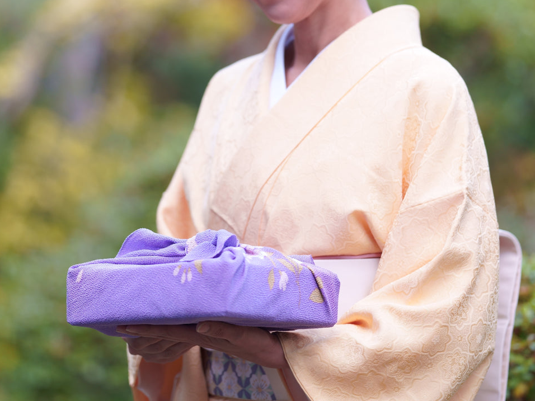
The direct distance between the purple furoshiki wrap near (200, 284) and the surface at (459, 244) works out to 31.4 centimeters.
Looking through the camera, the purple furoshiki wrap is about 100.0 centimeters away.
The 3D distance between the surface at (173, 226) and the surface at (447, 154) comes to 46.0 centimeters.
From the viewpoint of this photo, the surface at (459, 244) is 112.0 centimeters away.
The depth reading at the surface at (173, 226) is 145.4 centimeters.
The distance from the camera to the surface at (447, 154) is 115.5 centimeters.
